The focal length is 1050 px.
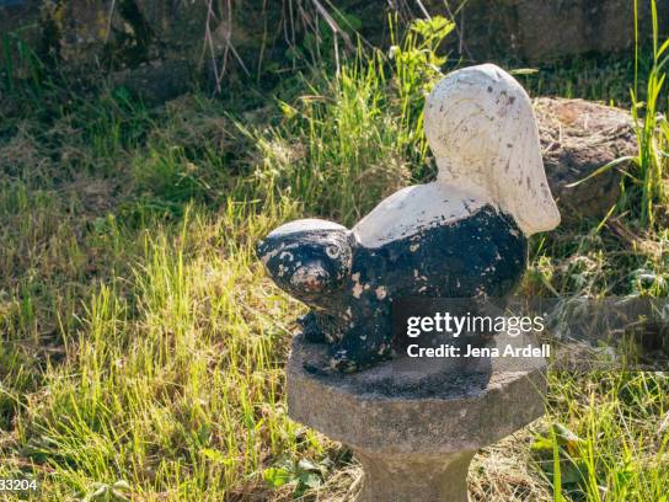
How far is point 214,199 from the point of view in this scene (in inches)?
180

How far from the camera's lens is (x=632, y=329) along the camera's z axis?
3.81 metres

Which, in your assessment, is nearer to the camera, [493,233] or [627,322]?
[493,233]

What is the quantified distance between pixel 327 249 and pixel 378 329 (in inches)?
9.3

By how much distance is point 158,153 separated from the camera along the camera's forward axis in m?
4.77

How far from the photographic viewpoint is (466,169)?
2.67 meters

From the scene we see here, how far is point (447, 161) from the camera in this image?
8.85 feet

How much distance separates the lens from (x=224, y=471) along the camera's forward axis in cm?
341

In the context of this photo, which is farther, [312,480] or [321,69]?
[321,69]

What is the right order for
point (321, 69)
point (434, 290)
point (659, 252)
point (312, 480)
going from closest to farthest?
point (434, 290) → point (312, 480) → point (659, 252) → point (321, 69)

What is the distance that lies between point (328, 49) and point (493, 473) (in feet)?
8.26

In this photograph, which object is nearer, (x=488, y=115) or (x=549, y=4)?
(x=488, y=115)

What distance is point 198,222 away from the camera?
434cm

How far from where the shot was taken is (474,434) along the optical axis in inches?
103

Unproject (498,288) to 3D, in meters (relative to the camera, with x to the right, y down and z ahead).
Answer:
(0.41, 0.09, 2.63)

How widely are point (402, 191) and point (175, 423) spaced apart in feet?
4.26

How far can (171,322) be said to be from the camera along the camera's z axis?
3.87 m

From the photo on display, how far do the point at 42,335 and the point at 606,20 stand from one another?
306cm

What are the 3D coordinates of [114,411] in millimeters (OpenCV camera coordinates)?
(-750, 548, 3575)

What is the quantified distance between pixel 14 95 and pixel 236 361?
2.26 meters

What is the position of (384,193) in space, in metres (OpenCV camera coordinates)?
(0.21, -0.24, 4.37)

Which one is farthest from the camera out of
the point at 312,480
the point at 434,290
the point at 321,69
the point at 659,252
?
the point at 321,69

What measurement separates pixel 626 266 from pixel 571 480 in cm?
104
